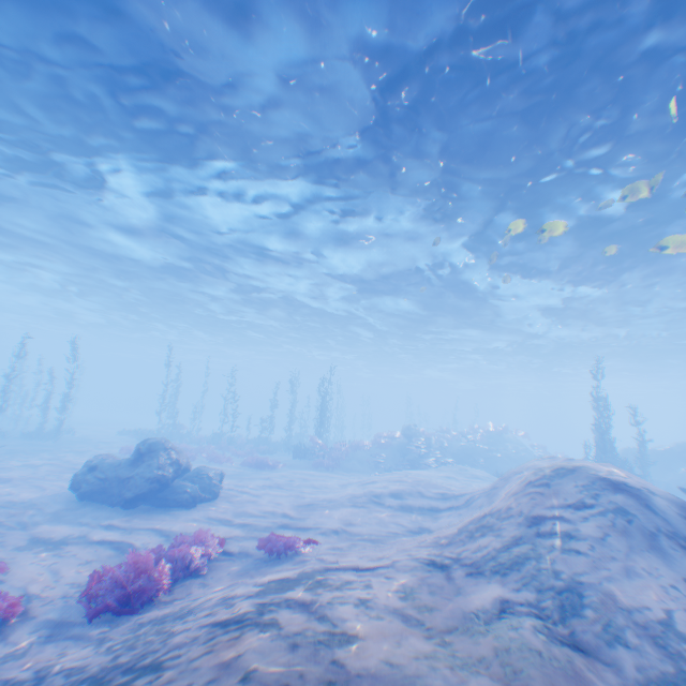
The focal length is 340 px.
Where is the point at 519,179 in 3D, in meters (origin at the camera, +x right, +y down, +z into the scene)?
(6.36, -5.89, 12.37)

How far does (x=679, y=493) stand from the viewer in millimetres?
23062

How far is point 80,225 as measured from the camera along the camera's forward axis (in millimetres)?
19078

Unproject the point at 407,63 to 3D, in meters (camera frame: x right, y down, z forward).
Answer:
(1.66, -7.13, 8.76)

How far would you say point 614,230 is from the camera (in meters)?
14.8

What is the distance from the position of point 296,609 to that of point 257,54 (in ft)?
38.8

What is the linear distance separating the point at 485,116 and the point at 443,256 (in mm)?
8851

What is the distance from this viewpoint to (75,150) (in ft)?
43.1

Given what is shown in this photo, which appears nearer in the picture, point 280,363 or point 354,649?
point 354,649

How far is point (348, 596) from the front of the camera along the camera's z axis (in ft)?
14.8

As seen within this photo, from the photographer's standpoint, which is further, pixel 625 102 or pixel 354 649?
pixel 625 102

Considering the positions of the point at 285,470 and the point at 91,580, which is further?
the point at 285,470

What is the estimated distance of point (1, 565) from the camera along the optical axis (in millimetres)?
7062

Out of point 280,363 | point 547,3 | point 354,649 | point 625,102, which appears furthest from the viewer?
point 280,363

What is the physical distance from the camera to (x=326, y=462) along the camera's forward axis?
955 inches

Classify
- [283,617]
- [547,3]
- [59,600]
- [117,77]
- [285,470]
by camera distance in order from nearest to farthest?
[283,617] → [59,600] → [547,3] → [117,77] → [285,470]

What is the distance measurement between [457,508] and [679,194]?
13709 millimetres

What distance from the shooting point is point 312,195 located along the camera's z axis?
14.4 m

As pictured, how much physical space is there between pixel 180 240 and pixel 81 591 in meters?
17.5

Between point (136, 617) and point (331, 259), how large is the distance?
1760cm

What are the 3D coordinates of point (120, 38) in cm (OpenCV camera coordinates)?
(-572, -784, 882)

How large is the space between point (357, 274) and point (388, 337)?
16.5m

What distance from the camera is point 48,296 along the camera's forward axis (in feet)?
114
